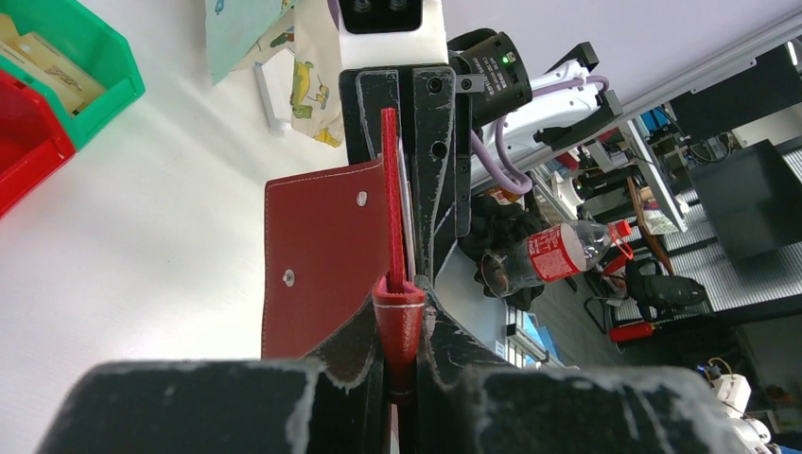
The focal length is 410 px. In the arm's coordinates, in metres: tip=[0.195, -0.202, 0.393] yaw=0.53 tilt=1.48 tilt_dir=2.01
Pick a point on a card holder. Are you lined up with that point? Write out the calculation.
Card holder: pixel (322, 255)
Spot straight below the gripper: (321, 315)
Offset right in the image ≈ -0.007 m
Offset up in the image ≈ 0.023 m
Image right, in the arm's axes = (cos(yaw), sin(yaw)) = (cos(0.53), sin(0.53)) = (0.863, 0.506)
Image up, in the arm's axes = (-sin(yaw), cos(yaw)) = (-0.506, 0.863)
Move = offset right · image right + offset up · image up = -0.007 · (0.863, 0.506) + 0.023 · (-0.506, 0.863) = (-0.018, 0.016) m
New position = tip + move = (0.195, -0.202) + (-0.018, 0.016) = (0.177, -0.186) m
Length of the move = √((-0.018)² + 0.016²) = 0.024 m
Lined up (within 0.02 m)? 0.024 ≥ 0.02, so no
